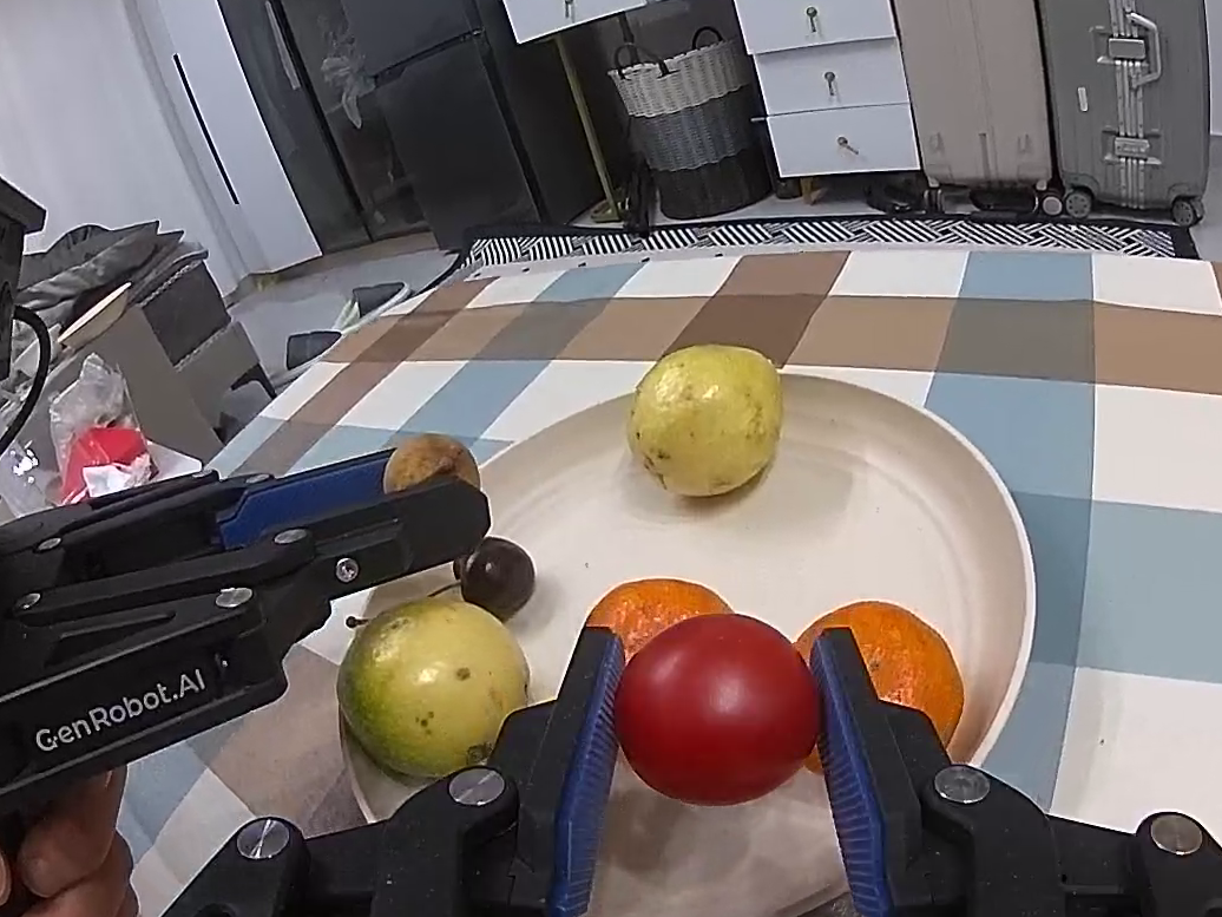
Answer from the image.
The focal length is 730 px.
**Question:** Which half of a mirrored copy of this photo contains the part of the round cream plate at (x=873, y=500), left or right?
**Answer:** left

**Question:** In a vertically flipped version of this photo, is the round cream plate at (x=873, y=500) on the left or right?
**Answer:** right

